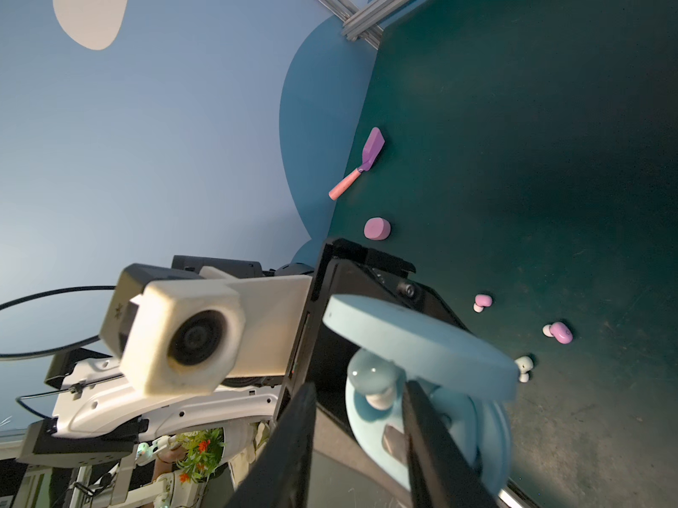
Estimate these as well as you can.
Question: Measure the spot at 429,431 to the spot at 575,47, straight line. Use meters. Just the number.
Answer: 0.487

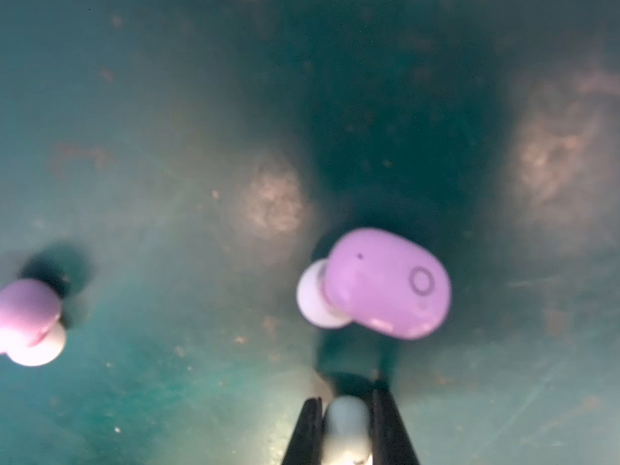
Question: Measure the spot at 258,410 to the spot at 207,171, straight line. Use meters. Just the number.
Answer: 0.081

